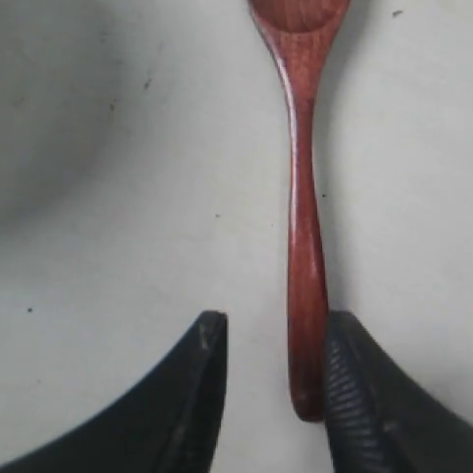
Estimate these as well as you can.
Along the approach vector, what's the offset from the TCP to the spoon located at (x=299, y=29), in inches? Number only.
3.1
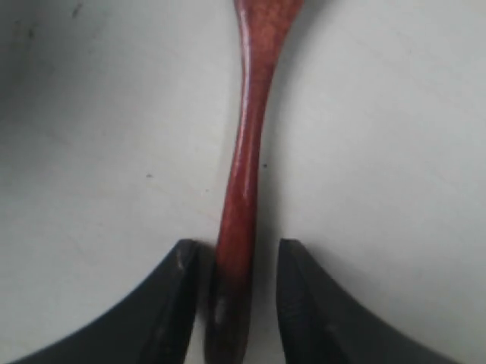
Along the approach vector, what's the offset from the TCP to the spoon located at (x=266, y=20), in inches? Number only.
0.6
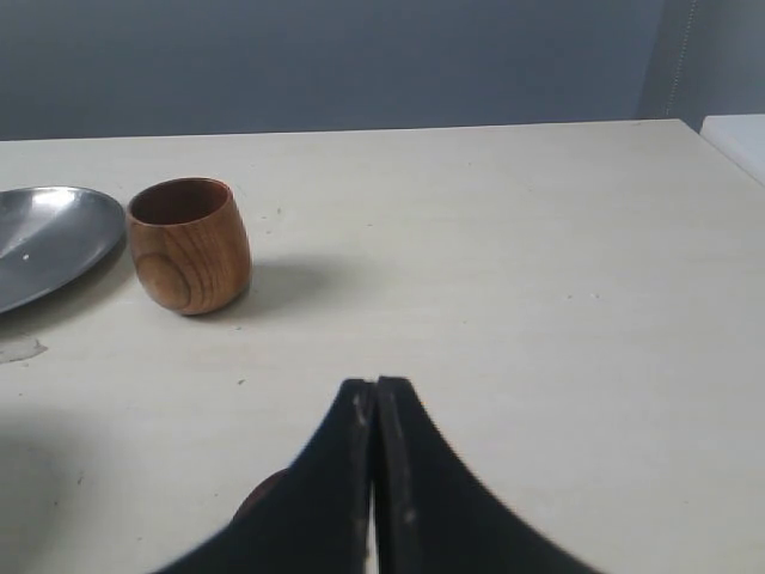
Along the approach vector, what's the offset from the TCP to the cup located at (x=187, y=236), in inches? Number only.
9.5
